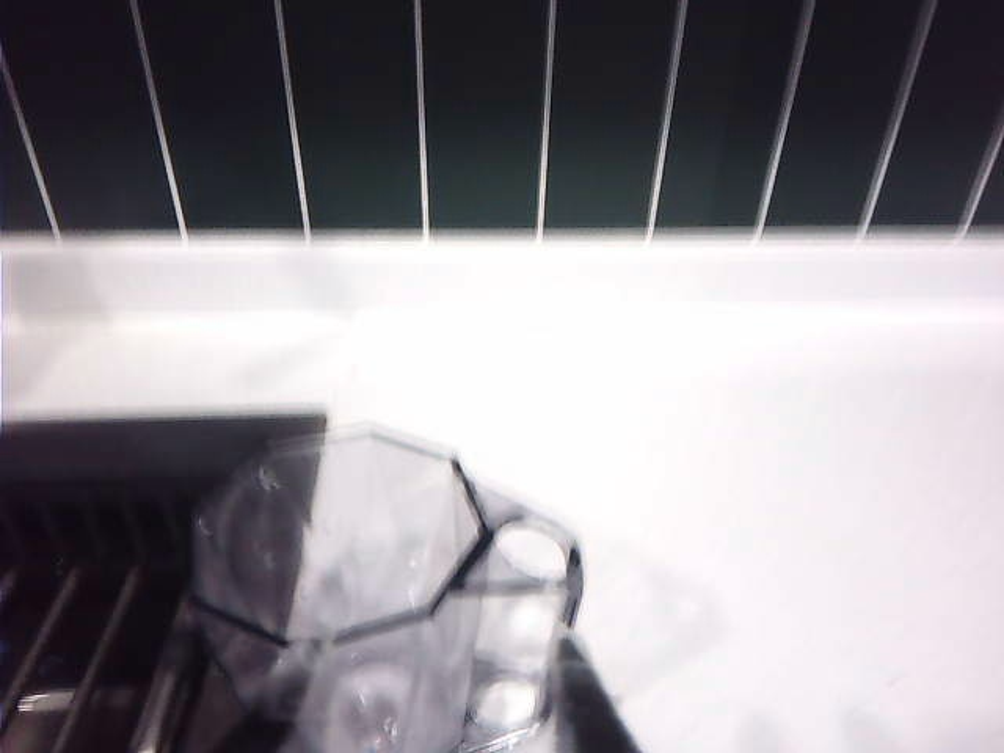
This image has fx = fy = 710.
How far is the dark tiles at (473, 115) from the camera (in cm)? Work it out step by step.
Actual span ≈ 7.0 cm
Edges: (427, 115), (540, 115)
Span in pixels = 540 − 427 = 113 px
Distance = focal length × actual span ÷ span in pixels = 710 × 7.0 ÷ 113 = 44.0 cm
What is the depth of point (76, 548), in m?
0.374
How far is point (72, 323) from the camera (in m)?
0.472
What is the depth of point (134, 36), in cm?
39.9
